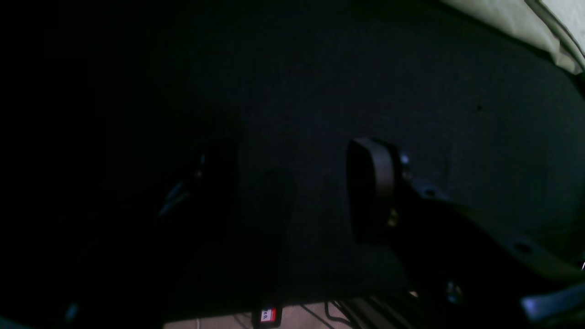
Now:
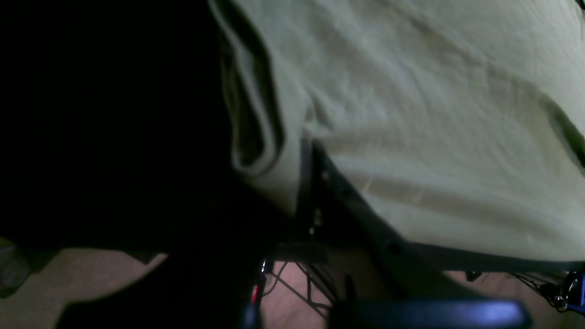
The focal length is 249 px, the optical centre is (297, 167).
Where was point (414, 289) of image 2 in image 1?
on the gripper
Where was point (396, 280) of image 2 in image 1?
on the gripper
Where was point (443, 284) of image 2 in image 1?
on the gripper
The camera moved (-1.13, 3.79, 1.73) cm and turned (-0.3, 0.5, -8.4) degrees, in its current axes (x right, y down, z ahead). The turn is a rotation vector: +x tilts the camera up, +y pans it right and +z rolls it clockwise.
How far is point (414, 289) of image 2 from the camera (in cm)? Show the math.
In image 1: it moves with the camera, so can't triangulate
Depth by eye ≈ 5.2 cm
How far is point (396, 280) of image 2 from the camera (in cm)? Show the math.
In image 1: it moves with the camera, so can't triangulate
Depth by eye ≈ 5.5 cm
